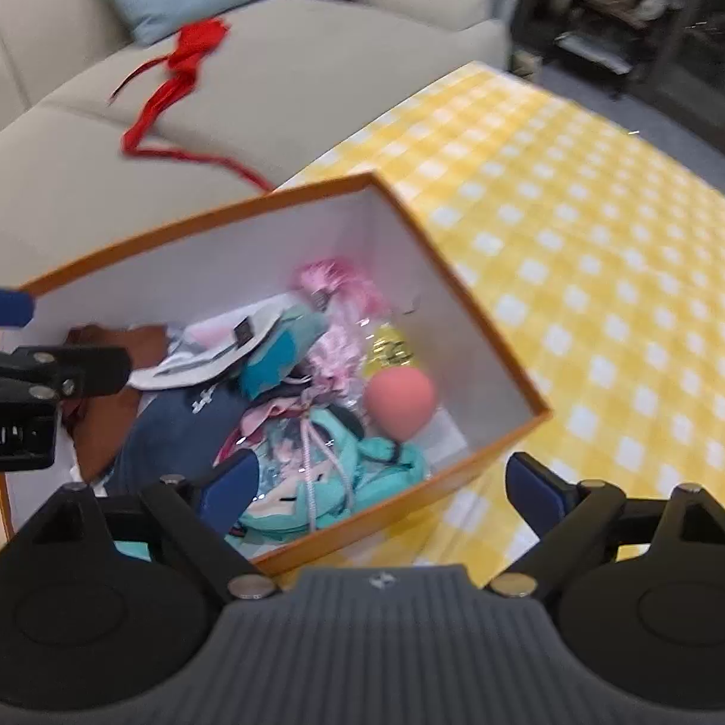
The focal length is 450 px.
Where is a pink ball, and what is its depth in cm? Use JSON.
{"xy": [398, 395], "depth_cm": 30.1}
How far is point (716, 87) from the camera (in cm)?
163.7
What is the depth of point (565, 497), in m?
0.10
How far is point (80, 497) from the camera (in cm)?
7.0
